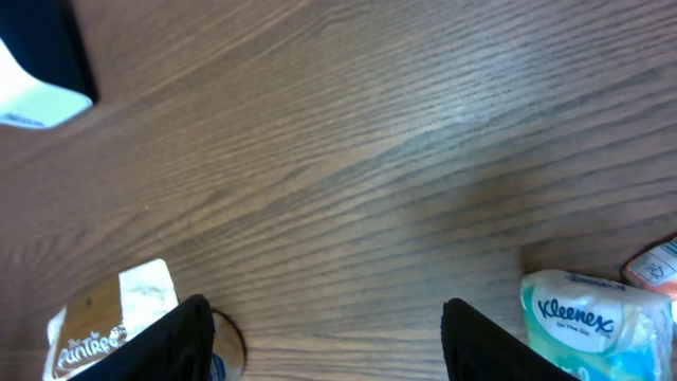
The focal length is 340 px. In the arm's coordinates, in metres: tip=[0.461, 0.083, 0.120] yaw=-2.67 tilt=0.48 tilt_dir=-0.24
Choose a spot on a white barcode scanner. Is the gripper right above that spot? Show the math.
White barcode scanner: at (48, 93)
Going straight down, the gripper lands at: (411, 223)
Error right in the image ≈ -0.285 m
Error up in the image ≈ 0.087 m
Image right, in the arm's axes = (cos(yaw), sin(yaw)) = (cos(-2.67), sin(-2.67)) = (-0.891, -0.454)
Image up, in the arm's axes = (-sin(yaw), cos(yaw)) = (0.454, -0.891)
Move = error right * image right + error up * image up = -0.285 * (-0.891, -0.454) + 0.087 * (0.454, -0.891) = (0.293, 0.052) m
New position = tip + move = (0.461, 0.083) + (0.293, 0.052) = (0.754, 0.135) m
Length of the move = sqrt(0.293^2 + 0.052^2) = 0.298 m
Lined up (within 0.02 m)? 0.298 >= 0.02, so no
